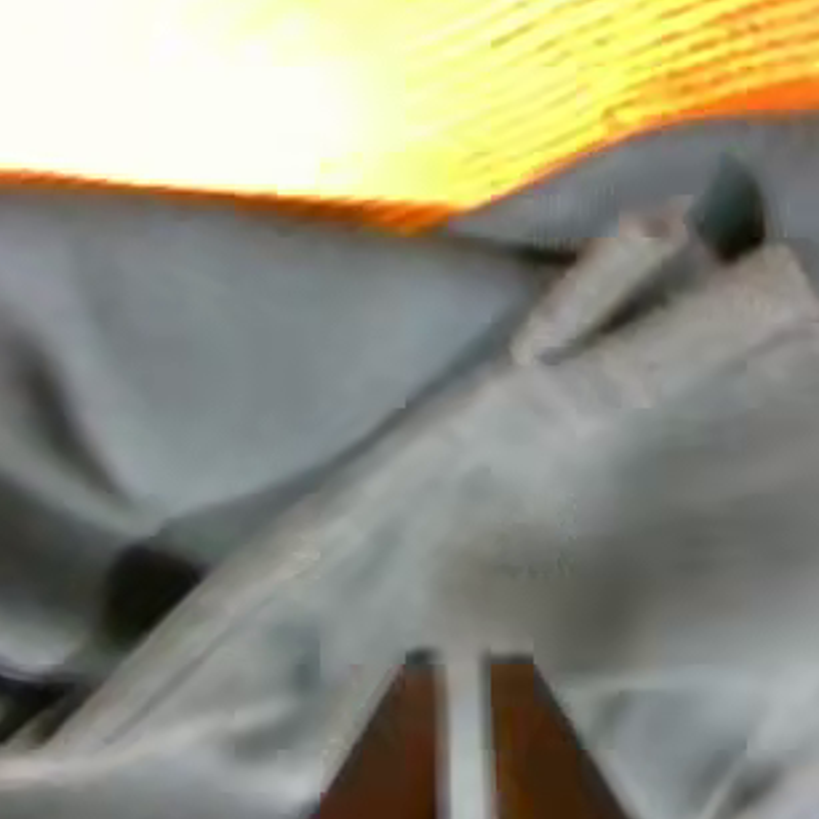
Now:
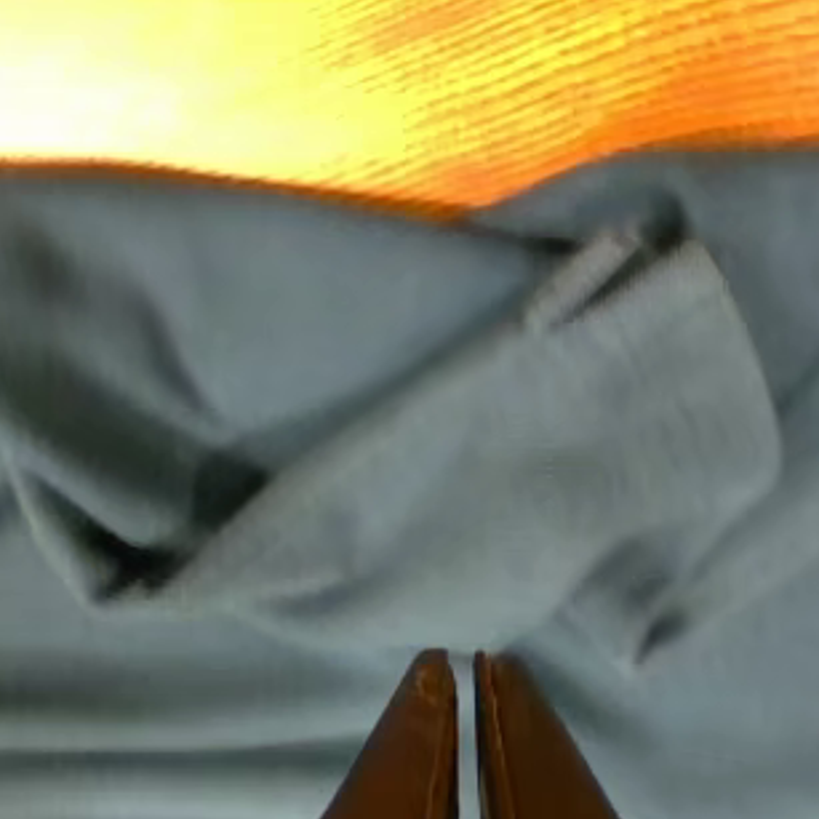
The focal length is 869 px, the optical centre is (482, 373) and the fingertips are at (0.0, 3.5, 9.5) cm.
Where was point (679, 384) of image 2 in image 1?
[747, 455]
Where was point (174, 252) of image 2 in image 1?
[64, 282]
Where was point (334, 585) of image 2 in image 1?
[293, 714]
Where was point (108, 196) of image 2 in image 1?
out of view
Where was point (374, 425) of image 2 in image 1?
[322, 503]
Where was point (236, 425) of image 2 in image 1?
[158, 508]
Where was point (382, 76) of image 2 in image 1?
[313, 32]
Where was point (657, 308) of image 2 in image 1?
[713, 339]
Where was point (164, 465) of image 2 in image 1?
[61, 565]
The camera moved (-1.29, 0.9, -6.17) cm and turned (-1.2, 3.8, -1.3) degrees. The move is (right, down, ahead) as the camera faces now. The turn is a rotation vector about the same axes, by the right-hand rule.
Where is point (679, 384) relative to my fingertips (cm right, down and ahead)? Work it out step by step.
In image 1: (747, 455)
Lens distortion: small
Without the rotation = (747, 455) rotated by (1.2, -3.8, 1.3) degrees = (683, 441)
Disparity in y = 441 - 384 = 57 px
Pixels from centre = 441 - 373 = 68 px
Depth = (focal length × move down - pixels from centre × move ahead) / disparity = (869 × 0.9 - 68 × (-6.17)) / 57 = (782.1 - (-419.56)) / 57 = 1201.66 / 57 = 21.1 cm
Right of the camera = (x - centre x) × depth / focal length = (679 - 482) × 21.1 / 869 = 4.8 cm
Down from the camera = (y - centre y) × depth / focal length = (384 - 373) × 21.1 / 869 = 0.3 cm
From the fingertips = (right, down, depth) - fingertips = (4.8, 0.3, 21.1) - (0.0, 3.5, 9.5) = (4.8, -3.2, 11.6) cm
Would the fingertips close on that exact spot? no
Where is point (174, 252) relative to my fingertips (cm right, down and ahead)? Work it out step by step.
In image 1: (64, 282)
Lens distortion: small
Without the rotation = (64, 282) rotated by (1.2, -3.8, 1.3) degrees = (-8, 250)
Disparity in x = -8 - 174 = -182 px
Pixels from centre = -8 - 482 = -490 px
Depth = (focal length × move right - pixels from centre × move ahead) / disparity = (869 × (-1.29) - (-490) × (-6.17)) / (-182) = (-1121.01 - 3023.3) / (-182) = -4144.31 / (-182) = 22.8 cm
Right of the camera = (x - centre x) × depth / focal length = (174 - 482) × 22.8 / 869 = -8.1 cm
Down from the camera = (y - centre y) × depth / focal length = (252 - 373) × 22.8 / 869 = -3.2 cm
From the fingertips = (right, down, depth) - fingertips = (-8.1, -3.2, 22.8) - (0.0, 3.5, 9.5) = (-8.1, -6.7, 13.3) cm
Would the fingertips close on that exact spot? no
